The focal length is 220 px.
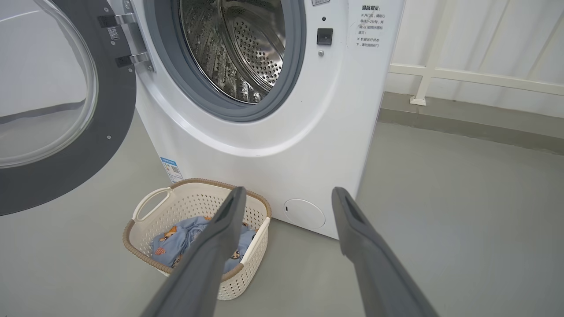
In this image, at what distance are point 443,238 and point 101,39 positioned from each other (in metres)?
0.857

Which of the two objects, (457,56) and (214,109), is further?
(457,56)

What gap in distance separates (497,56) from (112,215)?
58.88 inches

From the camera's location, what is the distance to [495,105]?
38.14 inches

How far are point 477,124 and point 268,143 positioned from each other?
3.087ft

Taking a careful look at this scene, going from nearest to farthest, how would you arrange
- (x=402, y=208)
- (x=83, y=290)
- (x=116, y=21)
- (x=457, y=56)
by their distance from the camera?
(x=116, y=21)
(x=83, y=290)
(x=402, y=208)
(x=457, y=56)

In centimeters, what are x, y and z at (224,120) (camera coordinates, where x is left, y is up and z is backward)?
(12.2, 8.2, -48.5)

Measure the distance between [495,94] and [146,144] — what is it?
159.1 cm

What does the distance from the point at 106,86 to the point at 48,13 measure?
0.434 feet

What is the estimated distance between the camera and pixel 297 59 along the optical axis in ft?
1.100

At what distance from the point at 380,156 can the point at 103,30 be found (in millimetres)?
868

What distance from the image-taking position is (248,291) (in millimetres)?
457

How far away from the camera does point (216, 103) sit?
0.476m

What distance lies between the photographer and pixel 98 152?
44.8 centimetres

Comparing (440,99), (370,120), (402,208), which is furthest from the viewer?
(440,99)

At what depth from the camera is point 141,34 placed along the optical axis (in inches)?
16.96

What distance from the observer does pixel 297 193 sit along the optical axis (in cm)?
48.7

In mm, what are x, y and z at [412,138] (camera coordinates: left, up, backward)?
(-568, 84, -936)

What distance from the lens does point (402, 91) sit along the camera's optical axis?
107.1 cm

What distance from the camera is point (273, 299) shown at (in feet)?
1.455

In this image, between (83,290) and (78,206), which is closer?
(83,290)

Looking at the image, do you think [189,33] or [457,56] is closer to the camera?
[189,33]

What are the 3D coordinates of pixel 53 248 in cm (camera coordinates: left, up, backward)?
(61.0, -24.5, -56.5)
